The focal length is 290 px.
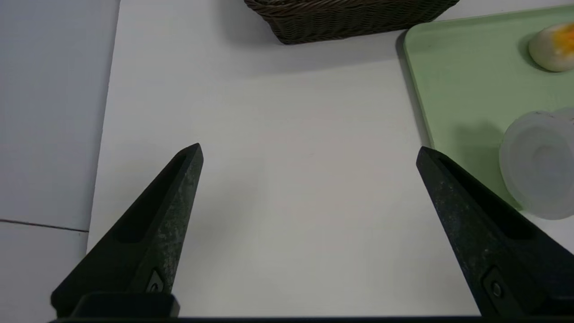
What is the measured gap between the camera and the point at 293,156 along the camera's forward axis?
1.176 feet

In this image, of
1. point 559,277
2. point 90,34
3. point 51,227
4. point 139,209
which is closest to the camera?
point 559,277

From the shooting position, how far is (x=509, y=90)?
1.189ft

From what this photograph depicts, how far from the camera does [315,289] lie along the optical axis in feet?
1.006

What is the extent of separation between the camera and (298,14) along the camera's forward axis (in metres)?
0.332

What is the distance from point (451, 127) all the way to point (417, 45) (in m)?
0.129

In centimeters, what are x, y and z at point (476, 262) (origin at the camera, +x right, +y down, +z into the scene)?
(5.6, 2.9, 8.5)

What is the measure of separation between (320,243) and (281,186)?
79 mm

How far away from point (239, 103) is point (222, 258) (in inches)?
7.79

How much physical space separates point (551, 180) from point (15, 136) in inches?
24.20

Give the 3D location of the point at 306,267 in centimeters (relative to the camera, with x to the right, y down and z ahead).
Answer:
(2.2, 11.3, 31.5)

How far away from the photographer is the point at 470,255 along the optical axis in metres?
0.088

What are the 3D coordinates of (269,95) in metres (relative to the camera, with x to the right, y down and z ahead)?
(-0.023, -0.092, 0.390)

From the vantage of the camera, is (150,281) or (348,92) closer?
(150,281)

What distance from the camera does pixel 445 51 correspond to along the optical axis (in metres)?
0.390

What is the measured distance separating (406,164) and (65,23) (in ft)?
1.737

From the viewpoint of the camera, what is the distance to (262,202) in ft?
1.123

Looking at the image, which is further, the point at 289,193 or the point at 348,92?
the point at 348,92

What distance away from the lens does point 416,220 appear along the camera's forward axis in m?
0.321

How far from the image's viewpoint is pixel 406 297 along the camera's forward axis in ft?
0.974

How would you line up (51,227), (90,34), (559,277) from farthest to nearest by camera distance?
(90,34) → (51,227) → (559,277)

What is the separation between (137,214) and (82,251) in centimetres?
32.9

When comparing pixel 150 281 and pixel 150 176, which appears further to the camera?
pixel 150 176
